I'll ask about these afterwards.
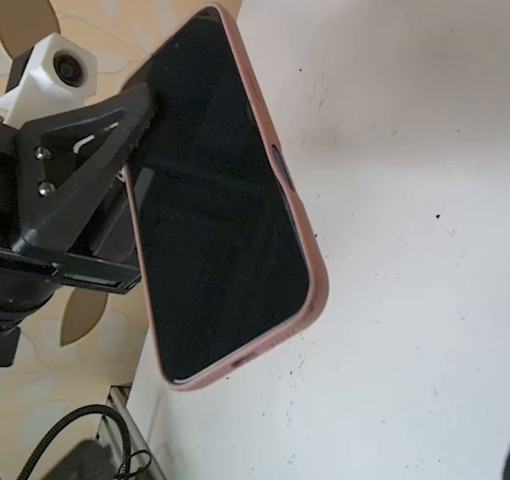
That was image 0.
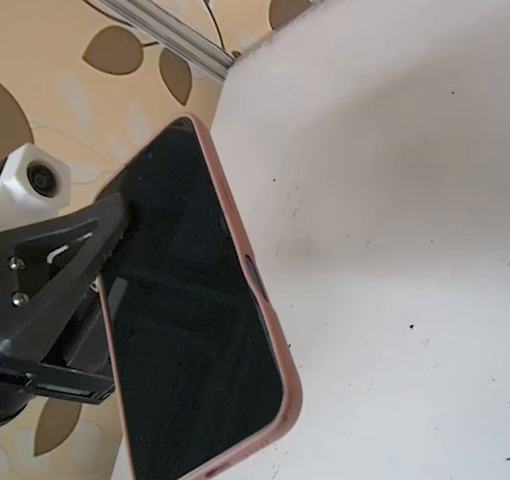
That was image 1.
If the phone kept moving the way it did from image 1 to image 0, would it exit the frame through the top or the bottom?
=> the top
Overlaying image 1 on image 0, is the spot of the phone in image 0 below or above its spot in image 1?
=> above
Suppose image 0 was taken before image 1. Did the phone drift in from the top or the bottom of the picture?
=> the top
